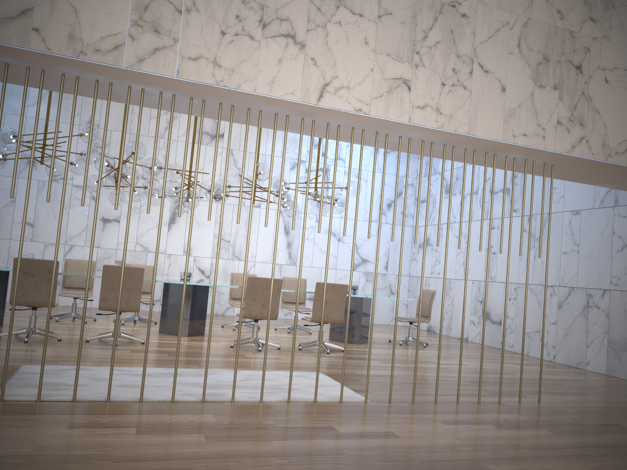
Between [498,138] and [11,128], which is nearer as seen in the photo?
[498,138]

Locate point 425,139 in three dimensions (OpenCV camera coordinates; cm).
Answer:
(109, -93, 527)

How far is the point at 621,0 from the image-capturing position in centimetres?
566

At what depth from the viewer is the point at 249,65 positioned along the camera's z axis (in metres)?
4.32

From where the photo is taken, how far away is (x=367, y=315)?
30.5 ft

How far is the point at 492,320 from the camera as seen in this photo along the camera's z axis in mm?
10522

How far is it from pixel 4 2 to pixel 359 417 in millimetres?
4007

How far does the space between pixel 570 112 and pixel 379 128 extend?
198cm

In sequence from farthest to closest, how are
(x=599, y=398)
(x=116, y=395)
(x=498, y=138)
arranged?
(x=599, y=398)
(x=498, y=138)
(x=116, y=395)

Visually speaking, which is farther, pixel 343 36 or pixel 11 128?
pixel 11 128

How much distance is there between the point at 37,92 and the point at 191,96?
26.7 ft

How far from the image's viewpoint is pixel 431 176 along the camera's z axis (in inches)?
520

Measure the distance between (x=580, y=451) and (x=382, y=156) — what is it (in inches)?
406

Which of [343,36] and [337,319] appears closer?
[343,36]

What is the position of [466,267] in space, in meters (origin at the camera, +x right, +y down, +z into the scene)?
(1.48, 0.32, 5.23)

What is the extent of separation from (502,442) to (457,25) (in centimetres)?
359

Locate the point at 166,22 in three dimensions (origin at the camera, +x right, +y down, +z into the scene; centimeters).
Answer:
(-111, -161, 411)

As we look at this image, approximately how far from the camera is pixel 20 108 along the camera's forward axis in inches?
431

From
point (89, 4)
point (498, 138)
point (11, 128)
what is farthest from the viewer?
point (11, 128)

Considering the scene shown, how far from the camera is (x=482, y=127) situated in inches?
198

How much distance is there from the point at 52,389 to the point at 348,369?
3.34 meters

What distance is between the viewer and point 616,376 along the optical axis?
7.81 meters

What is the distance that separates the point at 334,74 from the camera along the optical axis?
179 inches
